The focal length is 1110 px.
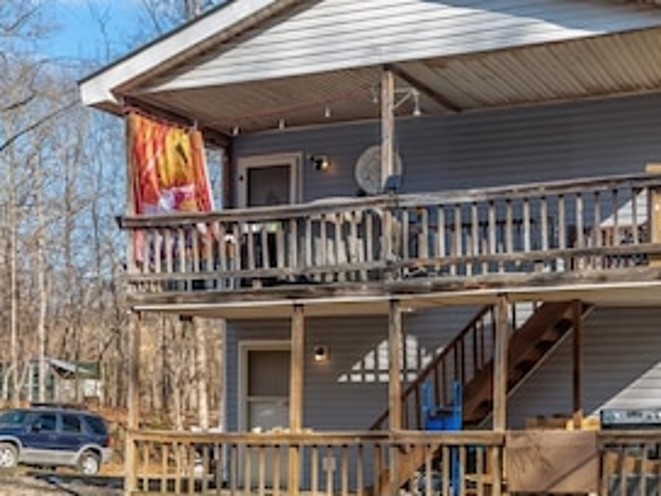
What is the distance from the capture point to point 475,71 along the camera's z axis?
42.9 ft

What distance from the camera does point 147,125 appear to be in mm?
14497

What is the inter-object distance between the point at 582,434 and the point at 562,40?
4.17m

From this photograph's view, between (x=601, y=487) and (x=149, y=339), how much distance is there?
130 ft

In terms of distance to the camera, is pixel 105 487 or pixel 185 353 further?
pixel 185 353

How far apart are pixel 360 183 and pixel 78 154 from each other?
3327 centimetres

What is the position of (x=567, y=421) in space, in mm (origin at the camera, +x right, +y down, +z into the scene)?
(2687, 1972, 12350)

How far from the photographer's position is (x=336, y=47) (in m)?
13.2

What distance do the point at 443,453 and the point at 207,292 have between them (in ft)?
11.6

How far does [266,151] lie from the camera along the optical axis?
1611 centimetres

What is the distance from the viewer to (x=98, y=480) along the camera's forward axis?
19.6m

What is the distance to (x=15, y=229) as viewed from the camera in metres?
44.6

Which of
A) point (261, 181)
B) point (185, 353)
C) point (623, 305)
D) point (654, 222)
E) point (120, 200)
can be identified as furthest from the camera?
point (120, 200)

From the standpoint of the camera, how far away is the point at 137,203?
45.7 feet

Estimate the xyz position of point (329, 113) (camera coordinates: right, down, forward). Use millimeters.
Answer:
(-2, -1850, 15256)

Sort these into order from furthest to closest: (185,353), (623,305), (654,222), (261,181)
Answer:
(185,353) > (261,181) > (623,305) > (654,222)

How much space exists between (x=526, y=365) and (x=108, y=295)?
1530 inches

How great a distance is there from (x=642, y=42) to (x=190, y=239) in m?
5.92

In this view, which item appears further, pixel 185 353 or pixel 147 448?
pixel 185 353

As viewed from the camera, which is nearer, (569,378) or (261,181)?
(569,378)

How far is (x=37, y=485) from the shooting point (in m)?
16.9

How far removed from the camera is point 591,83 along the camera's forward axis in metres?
13.4

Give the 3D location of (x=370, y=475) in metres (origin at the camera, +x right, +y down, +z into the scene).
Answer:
(0.53, 2.95, 14.41)
